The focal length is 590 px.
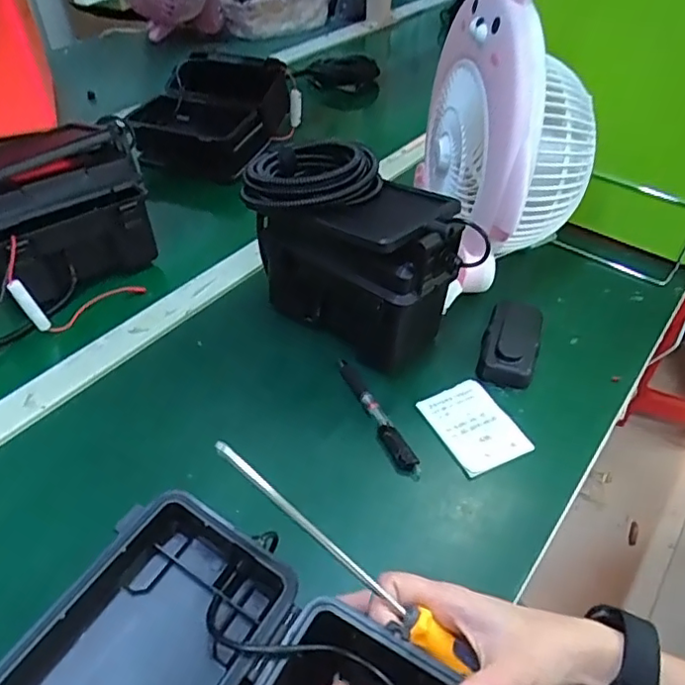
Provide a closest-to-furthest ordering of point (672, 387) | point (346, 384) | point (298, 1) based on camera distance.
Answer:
1. point (346, 384)
2. point (298, 1)
3. point (672, 387)

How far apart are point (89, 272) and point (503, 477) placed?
0.47m

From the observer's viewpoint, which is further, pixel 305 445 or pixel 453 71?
pixel 453 71

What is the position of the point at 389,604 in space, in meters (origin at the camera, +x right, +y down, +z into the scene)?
(0.026, 0.147, 0.334)

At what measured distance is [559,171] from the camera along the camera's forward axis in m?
0.56

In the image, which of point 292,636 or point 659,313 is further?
point 659,313

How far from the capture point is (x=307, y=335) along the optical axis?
0.60 meters

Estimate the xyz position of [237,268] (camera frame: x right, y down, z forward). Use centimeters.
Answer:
(-11.5, -8.0, 64.6)

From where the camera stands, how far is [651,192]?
657mm

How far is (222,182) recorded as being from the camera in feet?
2.75

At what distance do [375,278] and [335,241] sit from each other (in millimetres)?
46

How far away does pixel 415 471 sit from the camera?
48.6 cm

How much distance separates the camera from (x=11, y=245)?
560mm

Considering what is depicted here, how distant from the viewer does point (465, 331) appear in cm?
62.6

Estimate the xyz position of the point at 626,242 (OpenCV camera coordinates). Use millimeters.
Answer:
(332, -118, 696)

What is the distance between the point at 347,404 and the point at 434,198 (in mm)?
202

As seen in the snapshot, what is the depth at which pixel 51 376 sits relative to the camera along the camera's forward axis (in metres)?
0.55

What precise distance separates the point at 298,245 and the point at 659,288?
0.41m

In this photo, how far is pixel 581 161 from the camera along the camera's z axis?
1.837 ft

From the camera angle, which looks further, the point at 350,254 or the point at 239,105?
the point at 239,105

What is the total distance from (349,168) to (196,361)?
23.3cm

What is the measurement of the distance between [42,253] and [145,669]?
440mm

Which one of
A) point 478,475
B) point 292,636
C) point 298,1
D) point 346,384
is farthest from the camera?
point 298,1
